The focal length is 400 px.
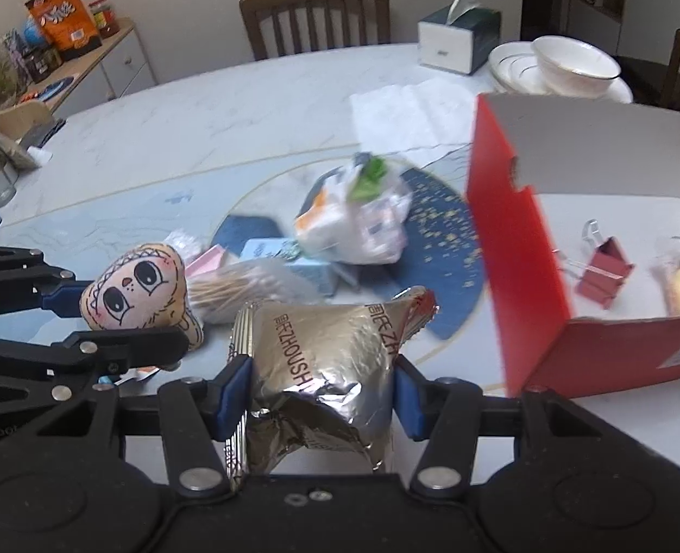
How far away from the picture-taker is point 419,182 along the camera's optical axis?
0.380m

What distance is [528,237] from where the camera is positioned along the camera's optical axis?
20.8 cm

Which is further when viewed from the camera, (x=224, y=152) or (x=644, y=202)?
(x=224, y=152)

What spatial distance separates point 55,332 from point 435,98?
509 millimetres

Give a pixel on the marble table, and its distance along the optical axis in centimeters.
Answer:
[233,114], 50.7 centimeters

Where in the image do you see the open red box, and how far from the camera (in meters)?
[510,245], 0.243 meters

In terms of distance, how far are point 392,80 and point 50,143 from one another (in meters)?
0.606

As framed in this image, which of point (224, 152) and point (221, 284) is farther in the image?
point (224, 152)

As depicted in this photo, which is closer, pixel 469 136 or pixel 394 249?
pixel 394 249

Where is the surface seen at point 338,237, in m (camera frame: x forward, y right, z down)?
(0.277, -0.001, -0.027)

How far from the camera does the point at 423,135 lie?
0.422 meters

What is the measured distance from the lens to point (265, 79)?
56.5cm

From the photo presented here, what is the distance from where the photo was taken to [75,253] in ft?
1.241

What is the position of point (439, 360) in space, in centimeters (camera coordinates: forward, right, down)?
(26.9, 6.9, 5.8)

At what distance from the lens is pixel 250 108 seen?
510 mm

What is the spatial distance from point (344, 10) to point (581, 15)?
2252mm

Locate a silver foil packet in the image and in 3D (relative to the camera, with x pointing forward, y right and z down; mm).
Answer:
(325, 359), at (126, -4, 26)

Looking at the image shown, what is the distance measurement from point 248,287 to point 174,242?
4.68 inches

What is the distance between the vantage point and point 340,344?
0.130 meters

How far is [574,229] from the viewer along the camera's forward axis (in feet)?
1.057
